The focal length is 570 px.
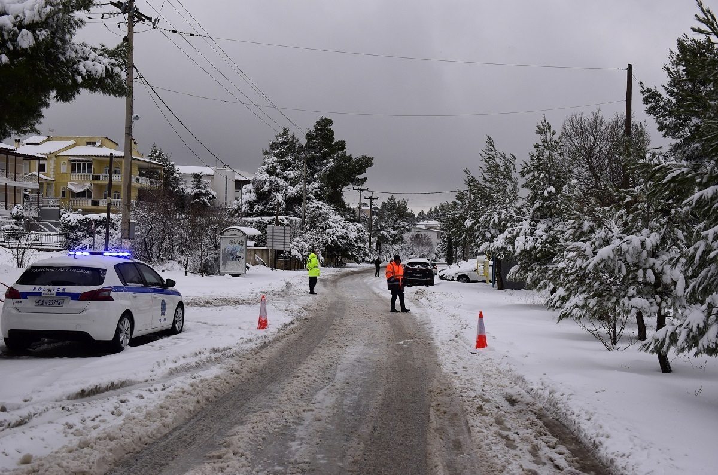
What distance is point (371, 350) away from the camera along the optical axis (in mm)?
10562

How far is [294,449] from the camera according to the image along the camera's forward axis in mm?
5109

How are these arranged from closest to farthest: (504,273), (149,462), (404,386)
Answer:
1. (149,462)
2. (404,386)
3. (504,273)

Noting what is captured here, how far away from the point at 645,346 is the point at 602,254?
206 cm

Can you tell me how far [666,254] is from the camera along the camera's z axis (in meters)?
8.87

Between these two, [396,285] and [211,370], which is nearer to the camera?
[211,370]

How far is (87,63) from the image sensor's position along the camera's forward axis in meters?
8.19

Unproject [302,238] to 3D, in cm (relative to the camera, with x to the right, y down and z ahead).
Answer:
(-481, 5, 4869)

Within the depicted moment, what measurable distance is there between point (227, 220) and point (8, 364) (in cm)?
2982

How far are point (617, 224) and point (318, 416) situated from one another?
291 inches

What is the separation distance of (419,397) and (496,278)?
78.5ft

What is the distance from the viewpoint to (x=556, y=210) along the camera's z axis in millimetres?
23188

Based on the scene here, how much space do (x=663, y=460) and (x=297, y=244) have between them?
4351 centimetres

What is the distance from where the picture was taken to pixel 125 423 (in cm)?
568

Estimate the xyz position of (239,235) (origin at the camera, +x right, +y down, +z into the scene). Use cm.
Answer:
(-646, -10, 3081)

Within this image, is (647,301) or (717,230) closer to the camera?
(717,230)

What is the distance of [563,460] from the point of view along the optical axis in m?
5.06

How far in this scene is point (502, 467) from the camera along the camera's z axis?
4812 millimetres

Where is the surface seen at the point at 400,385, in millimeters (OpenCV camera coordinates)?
(570, 2032, 7832)

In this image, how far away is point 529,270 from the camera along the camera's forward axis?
22438mm

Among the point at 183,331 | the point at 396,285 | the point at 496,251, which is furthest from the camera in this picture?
the point at 496,251

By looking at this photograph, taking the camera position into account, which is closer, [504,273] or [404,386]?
[404,386]

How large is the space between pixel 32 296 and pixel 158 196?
32197 mm
